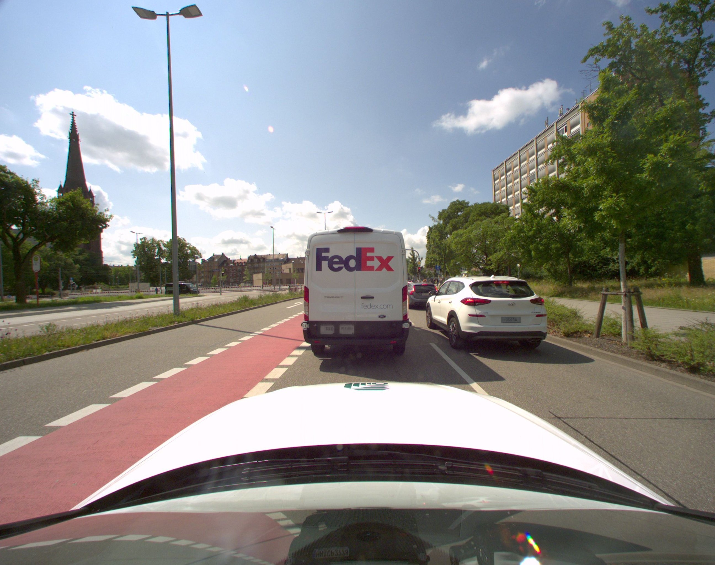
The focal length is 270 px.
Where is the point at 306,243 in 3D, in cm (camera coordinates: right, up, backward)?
(-103, 68, -492)

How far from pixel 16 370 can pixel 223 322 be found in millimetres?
5652

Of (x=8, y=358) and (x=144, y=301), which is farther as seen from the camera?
(x=144, y=301)

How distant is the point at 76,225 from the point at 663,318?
36.6m

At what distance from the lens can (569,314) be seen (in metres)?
7.14

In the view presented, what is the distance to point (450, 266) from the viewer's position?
34.3 metres

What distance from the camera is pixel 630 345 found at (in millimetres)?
4950

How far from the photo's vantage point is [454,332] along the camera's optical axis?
5.96 metres

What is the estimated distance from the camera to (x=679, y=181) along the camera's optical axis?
17.3 feet

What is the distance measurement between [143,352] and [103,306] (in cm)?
2005

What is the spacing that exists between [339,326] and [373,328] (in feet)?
2.06

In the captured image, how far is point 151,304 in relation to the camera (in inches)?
886

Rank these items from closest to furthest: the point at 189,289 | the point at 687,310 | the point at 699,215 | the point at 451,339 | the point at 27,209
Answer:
the point at 451,339 → the point at 687,310 → the point at 699,215 → the point at 27,209 → the point at 189,289

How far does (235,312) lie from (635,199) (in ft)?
47.1

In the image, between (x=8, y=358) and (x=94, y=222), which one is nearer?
(x=8, y=358)

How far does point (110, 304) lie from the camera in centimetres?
2154

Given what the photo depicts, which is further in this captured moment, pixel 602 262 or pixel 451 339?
pixel 602 262

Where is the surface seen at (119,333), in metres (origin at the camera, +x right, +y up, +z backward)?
(-6.78, -1.45, -7.45)

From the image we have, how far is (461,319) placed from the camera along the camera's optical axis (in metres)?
5.70

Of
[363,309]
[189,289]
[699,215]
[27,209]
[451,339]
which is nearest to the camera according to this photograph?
[363,309]

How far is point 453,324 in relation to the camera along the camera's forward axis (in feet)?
20.1

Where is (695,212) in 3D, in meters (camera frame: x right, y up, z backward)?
(14.91, 3.03, -11.98)

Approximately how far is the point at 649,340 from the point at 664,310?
24.7 ft
